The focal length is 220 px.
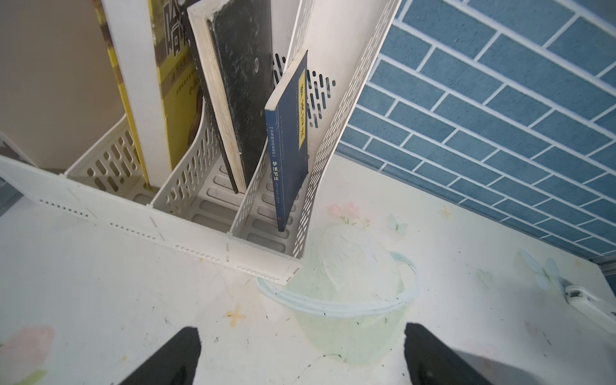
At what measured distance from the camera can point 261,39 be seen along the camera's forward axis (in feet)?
0.856

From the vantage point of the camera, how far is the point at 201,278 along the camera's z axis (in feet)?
0.901

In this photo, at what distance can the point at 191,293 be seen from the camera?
0.867ft

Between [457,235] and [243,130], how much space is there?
0.464 m

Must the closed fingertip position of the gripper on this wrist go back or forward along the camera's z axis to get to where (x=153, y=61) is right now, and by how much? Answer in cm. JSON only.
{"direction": "forward", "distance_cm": 6.6}

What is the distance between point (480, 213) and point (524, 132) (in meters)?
0.218

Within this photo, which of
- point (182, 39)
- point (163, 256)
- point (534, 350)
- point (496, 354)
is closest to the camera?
point (182, 39)

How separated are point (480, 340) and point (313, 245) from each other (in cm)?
30.8

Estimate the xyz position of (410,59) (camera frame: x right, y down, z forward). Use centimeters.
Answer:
(16.9, -21.2, 33.4)

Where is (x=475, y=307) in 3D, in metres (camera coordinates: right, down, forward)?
(0.307, 0.166, 0.378)

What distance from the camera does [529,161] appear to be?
0.410m

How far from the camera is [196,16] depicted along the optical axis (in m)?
0.172

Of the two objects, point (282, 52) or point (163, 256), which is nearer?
point (163, 256)

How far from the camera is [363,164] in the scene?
19.44 inches

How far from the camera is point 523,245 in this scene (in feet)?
1.647

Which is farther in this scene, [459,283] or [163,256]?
[459,283]

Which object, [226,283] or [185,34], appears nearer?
[185,34]

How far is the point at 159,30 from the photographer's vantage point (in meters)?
0.152

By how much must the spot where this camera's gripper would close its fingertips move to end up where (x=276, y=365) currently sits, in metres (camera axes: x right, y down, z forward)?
(-0.029, 0.125, 0.159)

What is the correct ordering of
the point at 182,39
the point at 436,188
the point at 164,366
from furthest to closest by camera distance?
1. the point at 436,188
2. the point at 182,39
3. the point at 164,366

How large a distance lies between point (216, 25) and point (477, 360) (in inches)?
20.37

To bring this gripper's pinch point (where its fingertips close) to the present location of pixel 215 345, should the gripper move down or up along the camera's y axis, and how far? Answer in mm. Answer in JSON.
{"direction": "down", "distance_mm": 98}

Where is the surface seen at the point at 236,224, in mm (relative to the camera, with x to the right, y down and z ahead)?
(-72, 20, 242)

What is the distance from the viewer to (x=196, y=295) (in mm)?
265

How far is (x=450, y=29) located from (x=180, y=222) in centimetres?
41.4

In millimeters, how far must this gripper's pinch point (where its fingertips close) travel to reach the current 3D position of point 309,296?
219

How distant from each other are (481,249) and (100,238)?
2.160 ft
